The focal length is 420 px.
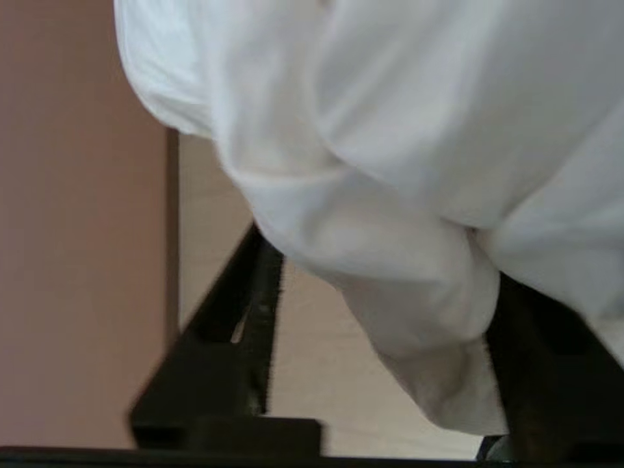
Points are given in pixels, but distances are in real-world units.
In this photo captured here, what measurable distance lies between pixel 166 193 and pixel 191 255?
229mm

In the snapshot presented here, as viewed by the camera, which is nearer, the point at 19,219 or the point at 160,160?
the point at 19,219

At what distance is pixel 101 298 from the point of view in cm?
114.1

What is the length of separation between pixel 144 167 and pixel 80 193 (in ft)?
0.677

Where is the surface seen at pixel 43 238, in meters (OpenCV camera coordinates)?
(-0.646, 0.010, 1.051)

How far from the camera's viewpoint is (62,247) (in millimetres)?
1081

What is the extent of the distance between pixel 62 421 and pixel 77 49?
3.131 ft

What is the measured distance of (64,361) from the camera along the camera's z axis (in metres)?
1.054

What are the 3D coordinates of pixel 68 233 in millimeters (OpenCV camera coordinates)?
(-613, -2, 1099)

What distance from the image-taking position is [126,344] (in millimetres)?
1178

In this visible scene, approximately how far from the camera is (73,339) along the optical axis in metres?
1.076

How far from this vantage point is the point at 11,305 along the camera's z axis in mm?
984

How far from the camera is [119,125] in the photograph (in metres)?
1.239

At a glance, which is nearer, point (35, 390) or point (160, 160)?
point (35, 390)

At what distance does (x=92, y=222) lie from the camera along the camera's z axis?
1.148 m

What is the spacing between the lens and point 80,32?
46.72 inches

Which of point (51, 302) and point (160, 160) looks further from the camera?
point (160, 160)

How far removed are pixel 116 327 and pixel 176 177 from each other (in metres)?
0.465

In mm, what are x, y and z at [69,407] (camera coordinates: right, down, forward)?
(-588, 421, 1049)

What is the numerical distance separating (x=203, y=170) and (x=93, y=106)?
336 mm

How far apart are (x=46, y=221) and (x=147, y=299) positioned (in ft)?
1.092
